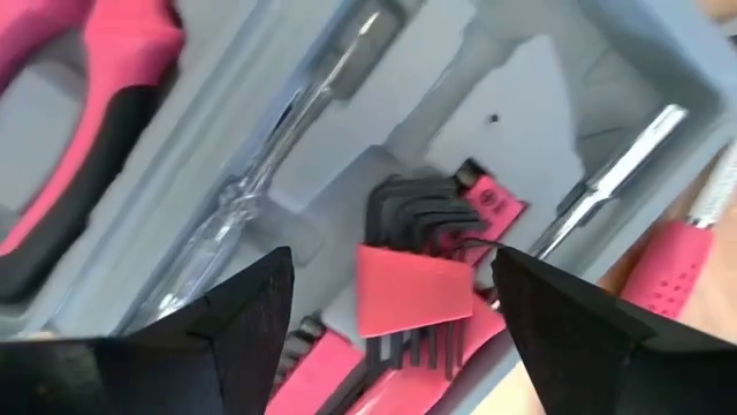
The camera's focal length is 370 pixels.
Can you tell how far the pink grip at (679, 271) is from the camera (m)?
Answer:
~0.146 m
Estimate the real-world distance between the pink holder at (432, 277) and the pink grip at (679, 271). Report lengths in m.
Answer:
~0.107 m
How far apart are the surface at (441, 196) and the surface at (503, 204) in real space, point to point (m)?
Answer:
~0.022 m
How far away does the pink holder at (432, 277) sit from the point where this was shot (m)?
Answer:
~0.119 m
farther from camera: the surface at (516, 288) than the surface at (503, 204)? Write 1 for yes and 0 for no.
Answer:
0
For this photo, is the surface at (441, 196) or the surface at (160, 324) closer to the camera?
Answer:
the surface at (160, 324)
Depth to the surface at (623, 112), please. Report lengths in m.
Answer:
~0.132 m
